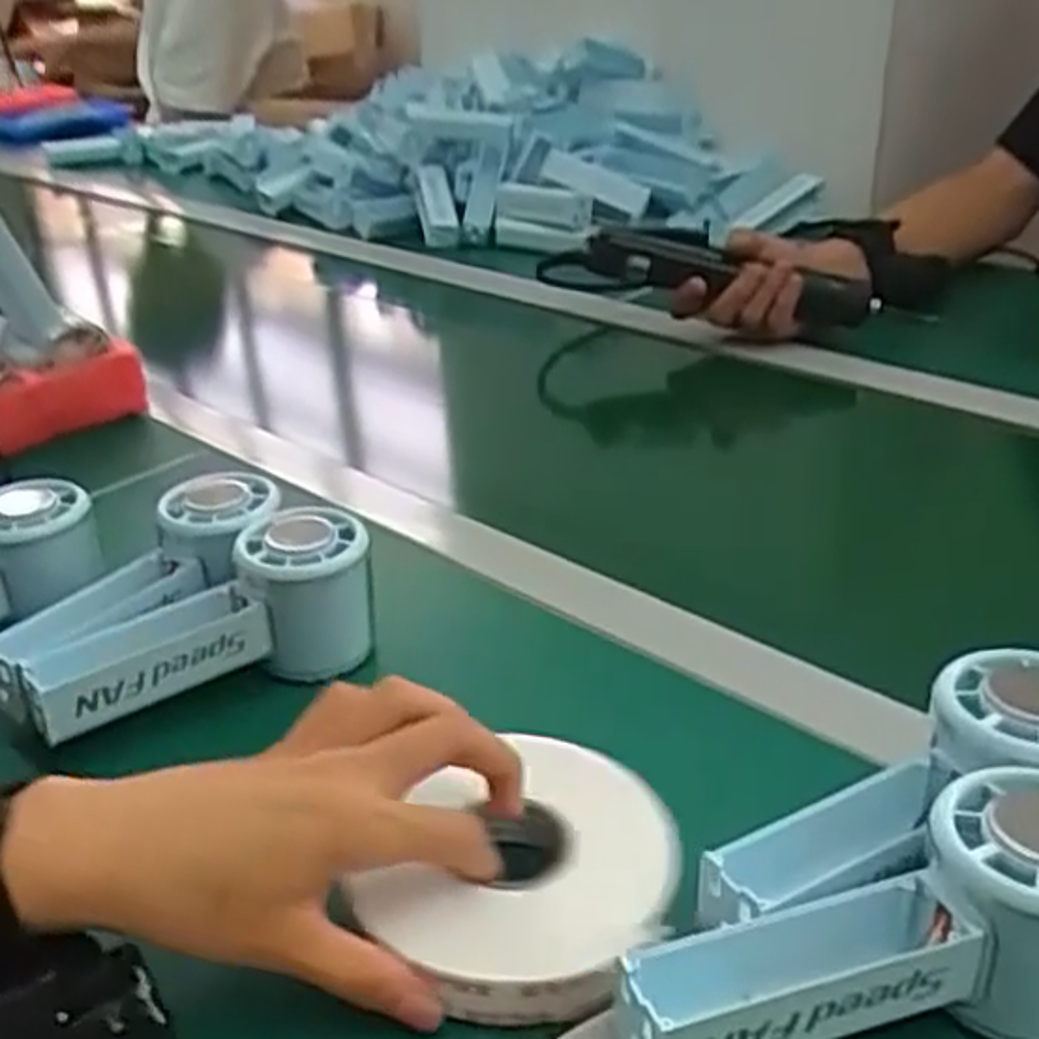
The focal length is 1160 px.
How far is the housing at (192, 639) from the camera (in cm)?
48.9
